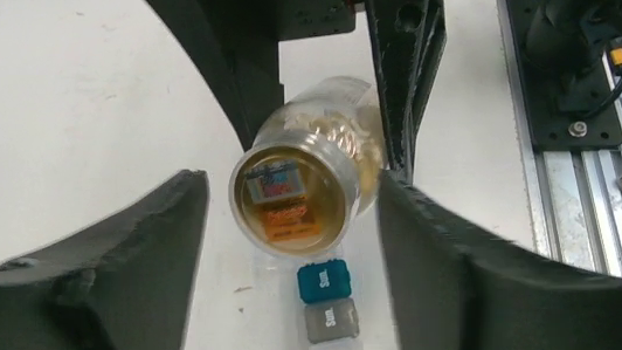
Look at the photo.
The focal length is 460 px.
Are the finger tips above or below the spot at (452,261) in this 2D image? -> In the 2D image, the finger tips are above the spot at (452,261).
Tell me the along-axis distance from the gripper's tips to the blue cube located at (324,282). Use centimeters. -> Estimated 5.1 centimeters.
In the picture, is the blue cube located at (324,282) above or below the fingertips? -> The blue cube located at (324,282) appears below the fingertips in the picture.
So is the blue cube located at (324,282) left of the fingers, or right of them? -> Right, as far as I can tell.
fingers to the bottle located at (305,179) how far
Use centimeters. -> My estimate: 1.3 centimeters.
